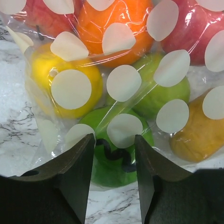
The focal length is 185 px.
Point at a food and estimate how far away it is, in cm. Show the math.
Pixel: (117, 24)
Edges: (78, 34), (148, 33)
Span in the image = sqrt((148 - 78)^2 + (34 - 33)^2) = 70 px
True span: about 5.3 cm
Distance from the camera = focal length * true span / span in the image = 185 * 5.3 / 70 = 14.0 cm
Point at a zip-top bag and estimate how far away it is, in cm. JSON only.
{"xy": [173, 68], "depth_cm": 13.6}
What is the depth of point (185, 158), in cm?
17.1
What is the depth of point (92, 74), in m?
0.138
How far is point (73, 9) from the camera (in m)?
0.137
